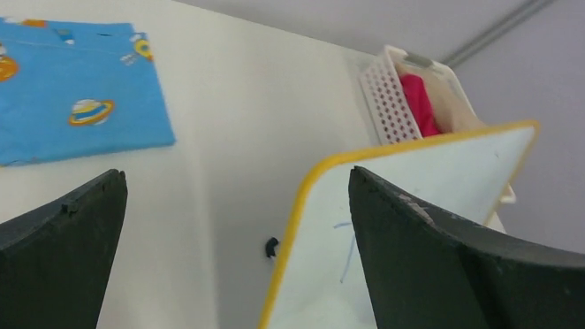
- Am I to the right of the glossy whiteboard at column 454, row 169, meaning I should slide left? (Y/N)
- N.
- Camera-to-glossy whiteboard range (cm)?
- ~35 cm.
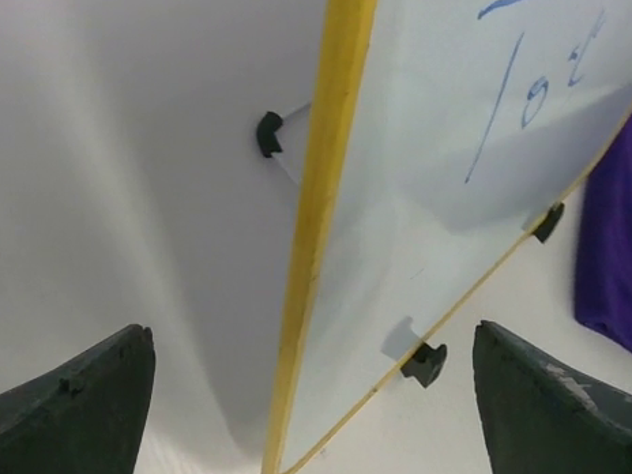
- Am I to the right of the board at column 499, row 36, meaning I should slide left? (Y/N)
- N.
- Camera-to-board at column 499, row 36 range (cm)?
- ~14 cm.
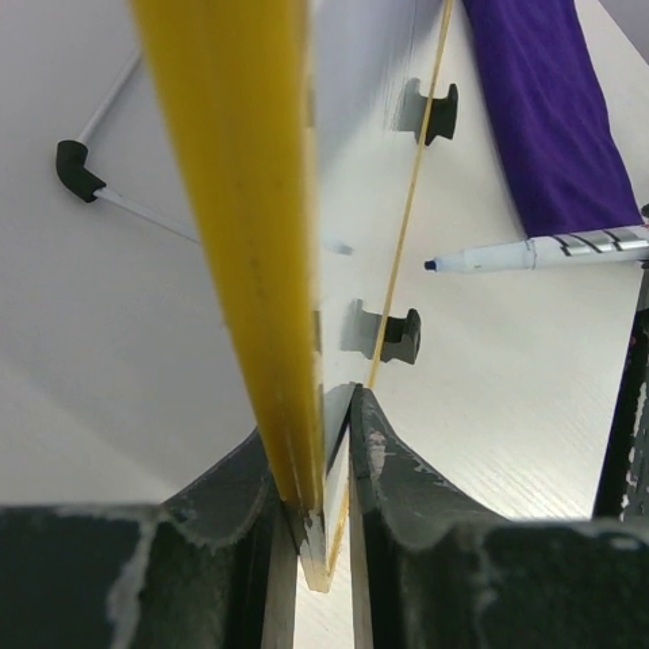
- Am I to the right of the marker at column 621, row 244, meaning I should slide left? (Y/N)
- N.
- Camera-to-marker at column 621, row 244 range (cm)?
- ~17 cm.
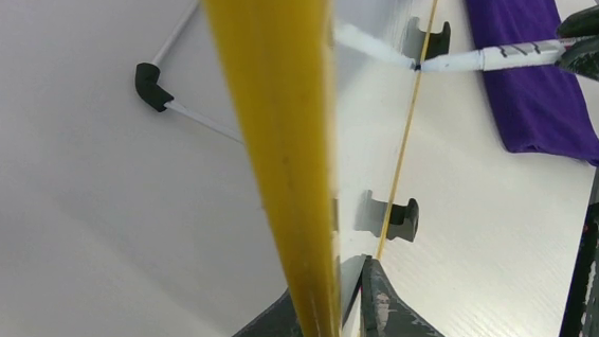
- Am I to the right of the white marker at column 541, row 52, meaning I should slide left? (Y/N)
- N.
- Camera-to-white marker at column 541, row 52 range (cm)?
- ~20 cm.
